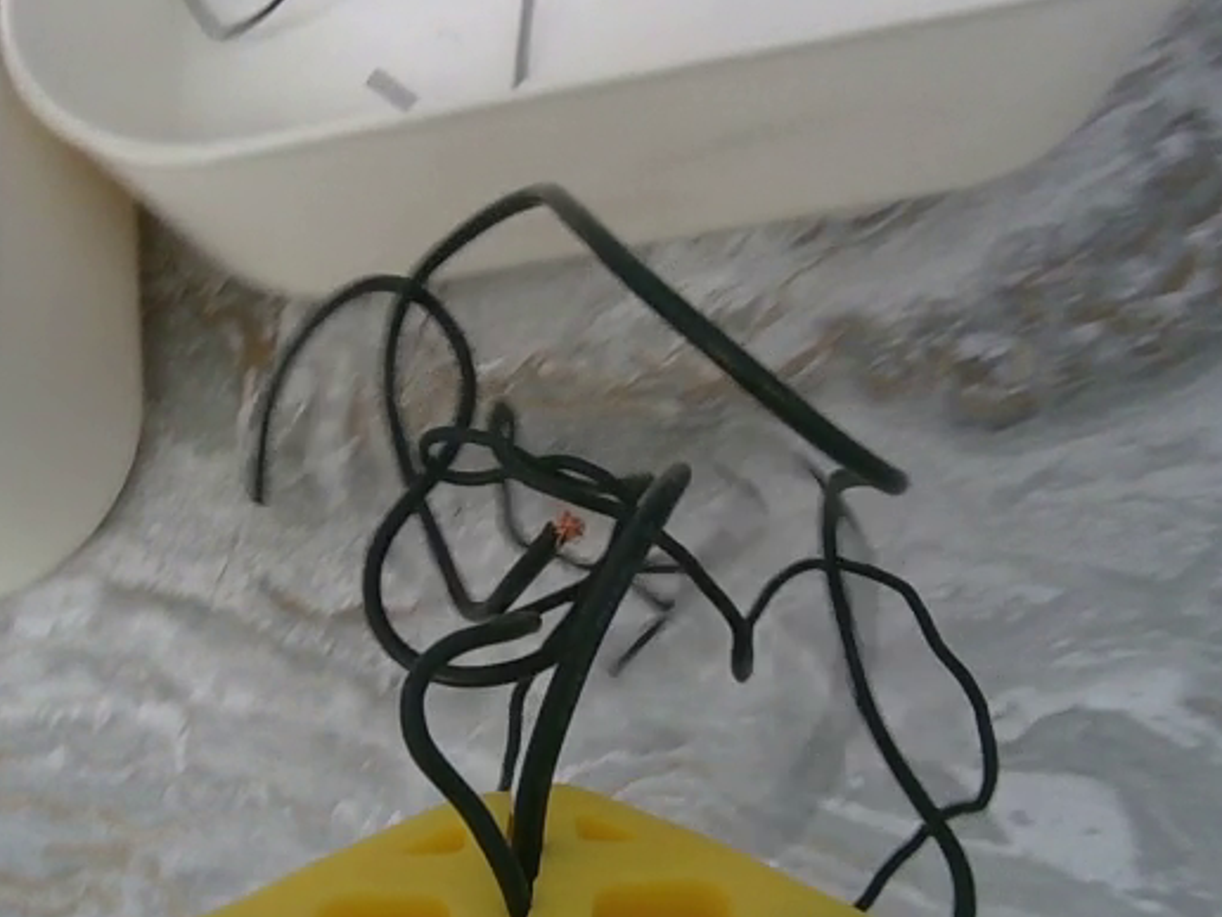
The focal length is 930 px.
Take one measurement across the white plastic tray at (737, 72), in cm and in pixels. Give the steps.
Physical size ~ 22.0 cm
Edge pixels: (31, 106), (1092, 106)
Size in pixels = 1092 - 31 = 1061 px
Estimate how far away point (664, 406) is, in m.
0.225
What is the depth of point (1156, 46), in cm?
23.3
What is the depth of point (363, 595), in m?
0.222
